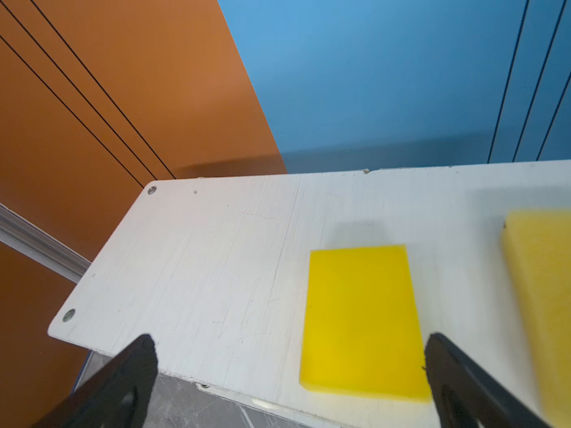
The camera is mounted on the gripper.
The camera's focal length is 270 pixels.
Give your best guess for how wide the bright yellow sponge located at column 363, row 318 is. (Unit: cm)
Around 7.0 cm, I'd say.
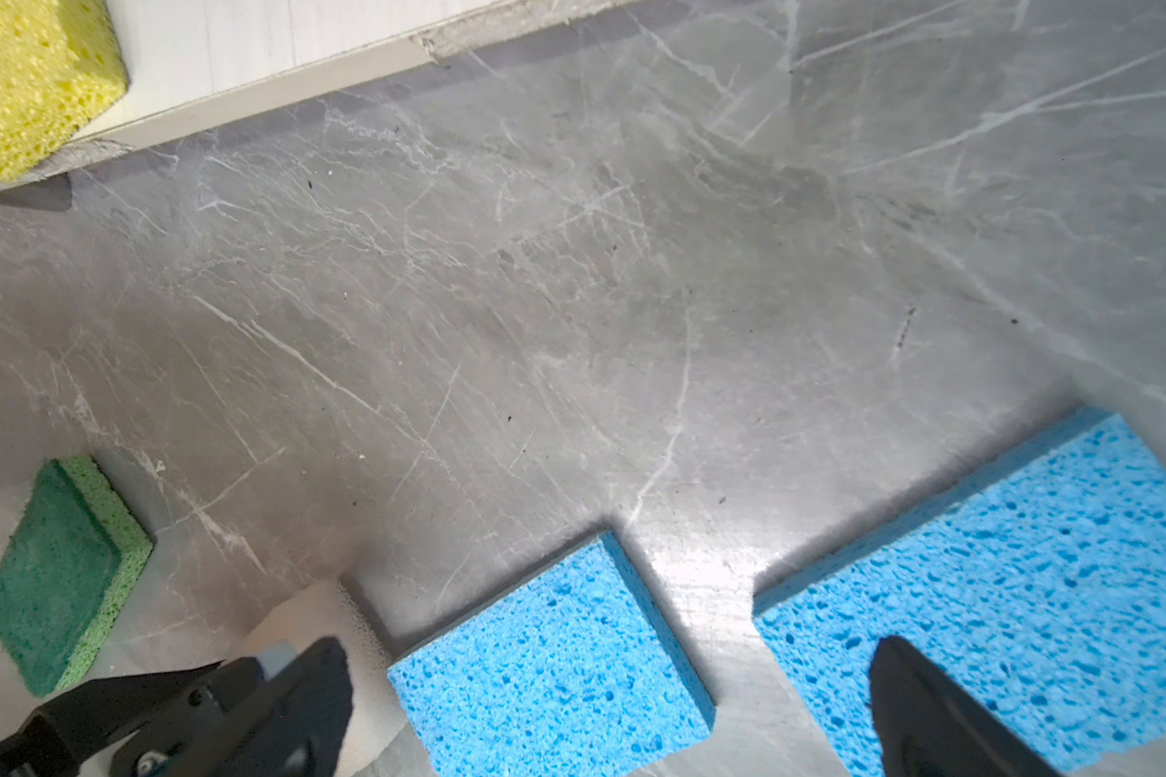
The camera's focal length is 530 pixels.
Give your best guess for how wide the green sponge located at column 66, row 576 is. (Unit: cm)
Around 7.8 cm, I'd say.
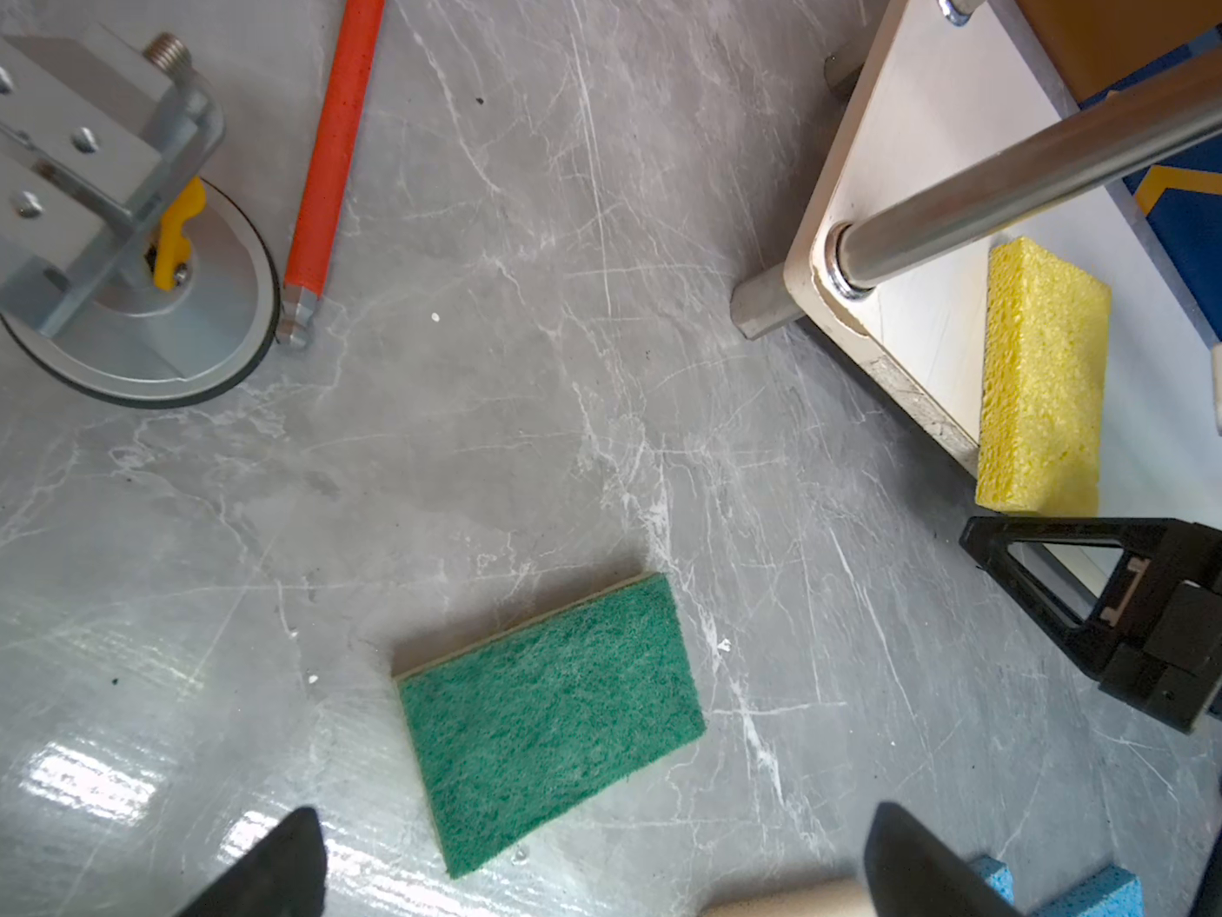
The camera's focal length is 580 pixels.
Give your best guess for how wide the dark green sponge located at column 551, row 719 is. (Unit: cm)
Around 7.0 cm, I'd say.
